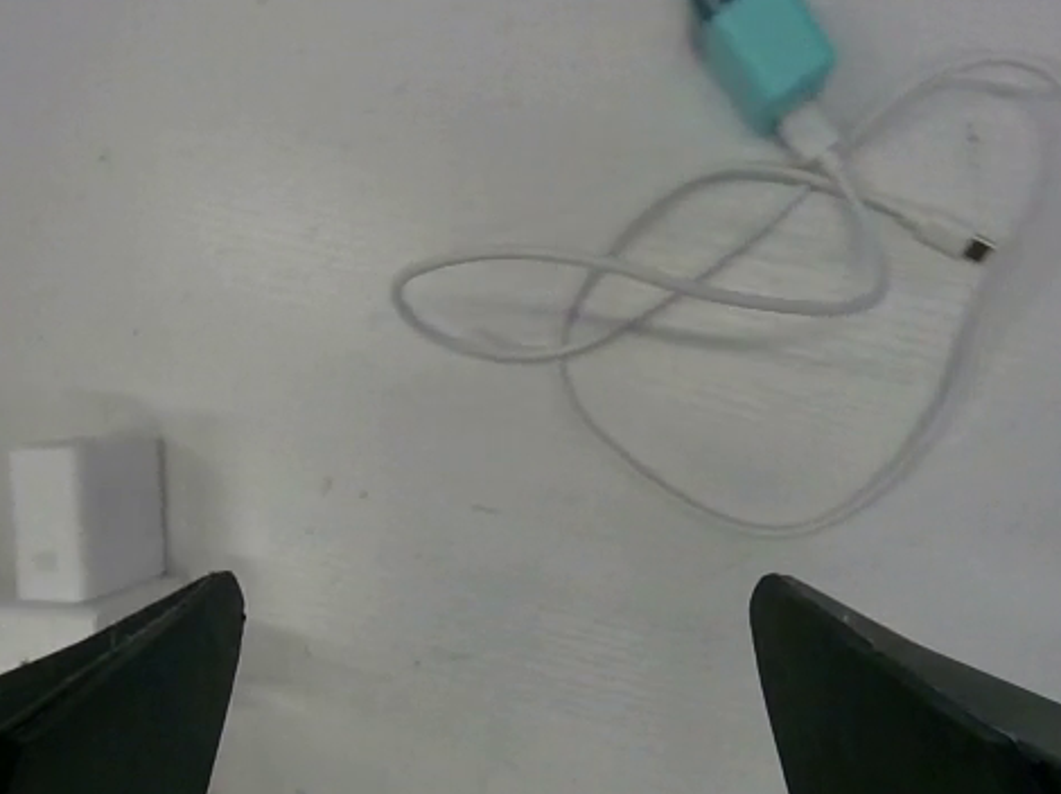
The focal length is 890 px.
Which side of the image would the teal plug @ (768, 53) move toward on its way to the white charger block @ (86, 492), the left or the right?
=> Left.
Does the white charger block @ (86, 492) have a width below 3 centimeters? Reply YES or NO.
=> NO.
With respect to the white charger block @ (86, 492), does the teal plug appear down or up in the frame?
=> Up.
